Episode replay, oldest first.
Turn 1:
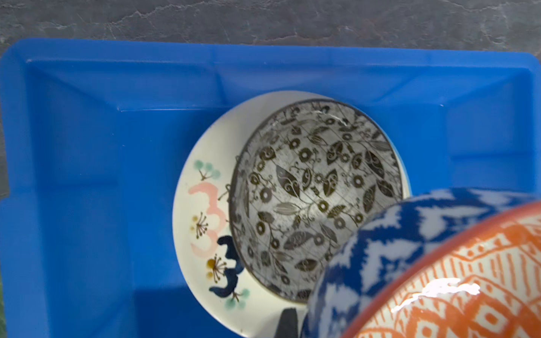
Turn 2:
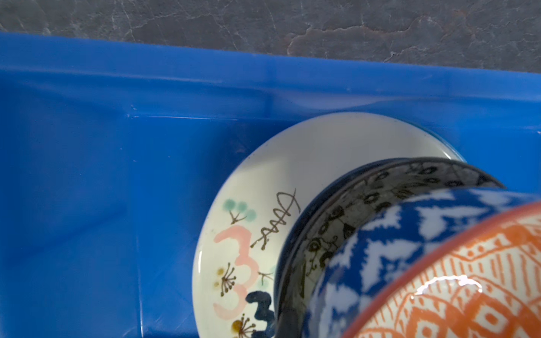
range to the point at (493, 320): 10 cm
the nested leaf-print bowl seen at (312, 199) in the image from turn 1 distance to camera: 20 cm
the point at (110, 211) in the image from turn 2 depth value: 17 cm
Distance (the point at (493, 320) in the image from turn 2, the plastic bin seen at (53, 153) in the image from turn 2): 21 cm
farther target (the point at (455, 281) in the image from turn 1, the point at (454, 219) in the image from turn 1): the point at (455, 281) in the image from turn 1
